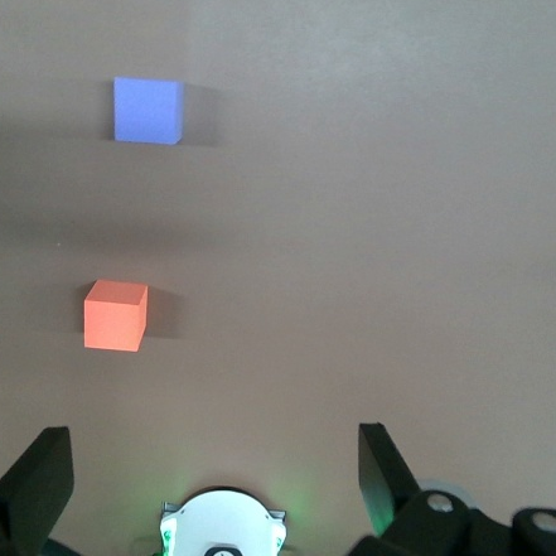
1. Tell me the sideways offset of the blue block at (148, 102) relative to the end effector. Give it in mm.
Left 83 millimetres
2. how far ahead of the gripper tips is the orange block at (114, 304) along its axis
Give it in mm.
388 millimetres
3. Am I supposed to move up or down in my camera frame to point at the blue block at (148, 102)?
Up
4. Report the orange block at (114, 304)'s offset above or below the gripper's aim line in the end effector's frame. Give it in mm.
Down 41 millimetres
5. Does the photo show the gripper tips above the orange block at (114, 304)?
No
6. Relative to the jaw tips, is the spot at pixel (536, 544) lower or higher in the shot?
Lower
